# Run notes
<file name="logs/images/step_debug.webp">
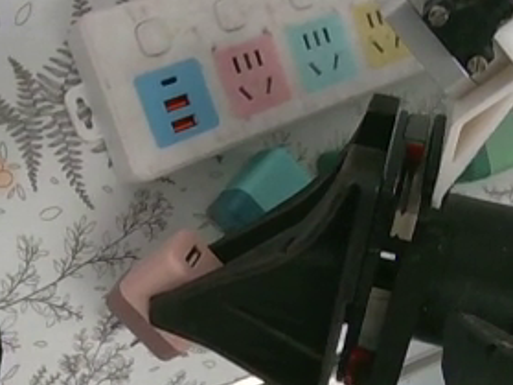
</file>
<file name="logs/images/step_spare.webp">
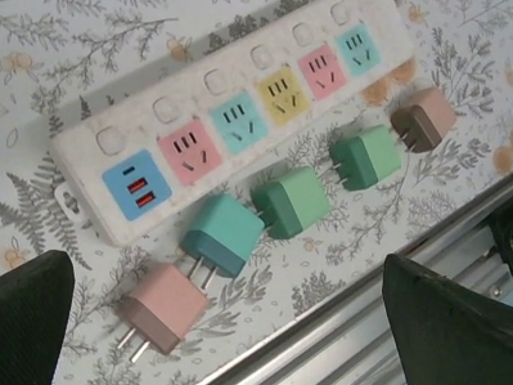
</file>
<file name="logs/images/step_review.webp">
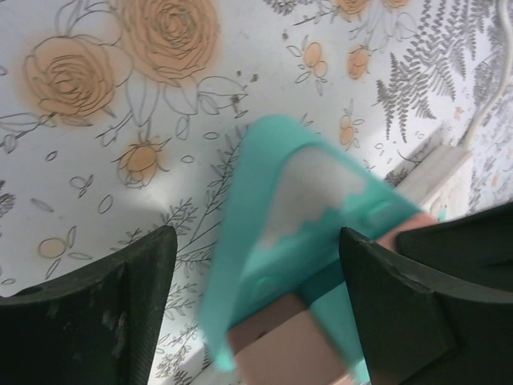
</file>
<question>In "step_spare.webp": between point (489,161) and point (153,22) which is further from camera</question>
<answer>Point (489,161)</answer>
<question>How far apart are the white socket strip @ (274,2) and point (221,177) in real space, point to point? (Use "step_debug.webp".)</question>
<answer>Approx. 9.0 centimeters</answer>
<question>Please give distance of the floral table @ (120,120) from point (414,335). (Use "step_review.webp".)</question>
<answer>Approx. 12.0 centimeters</answer>
